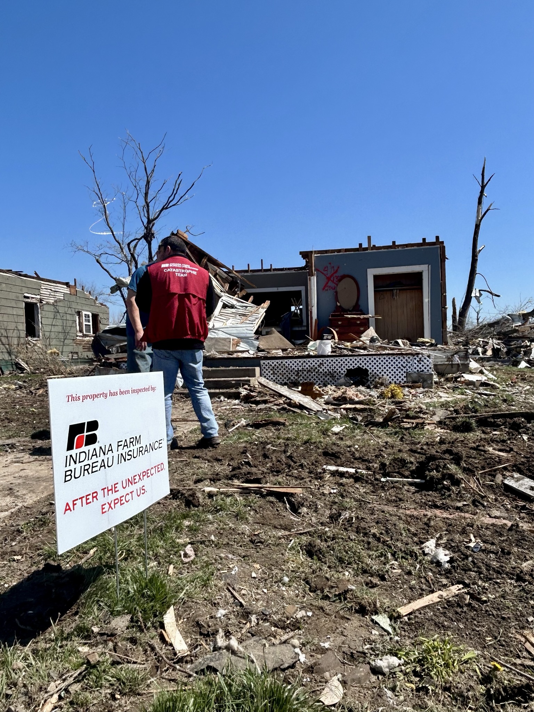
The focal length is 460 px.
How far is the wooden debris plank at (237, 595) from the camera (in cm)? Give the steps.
Opposite edges: (226, 585), (245, 606)
Real size ~ 15.1 cm
Size in the image = sqrt((245 - 226)**2 + (606 - 585)**2) = 28 px
Depth = focal length * real size / size in the image = 460 * 15.1 / 28 = 248.1 cm
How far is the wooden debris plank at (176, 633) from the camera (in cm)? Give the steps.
Opposite edges: (167, 610), (182, 653)
Real size ~ 21.2 cm
Size in the image = sqrt((182 - 167)**2 + (653 - 610)**2) = 46 px
Depth = focal length * real size / size in the image = 460 * 21.2 / 46 = 212.0 cm
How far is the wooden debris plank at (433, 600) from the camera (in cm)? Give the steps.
Opposite edges: (397, 613), (462, 586)
Real size ~ 36.6 cm
Size in the image = sqrt((462 - 397)**2 + (613 - 586)**2) = 70 px
Depth = focal length * real size / size in the image = 460 * 36.6 / 70 = 240.5 cm
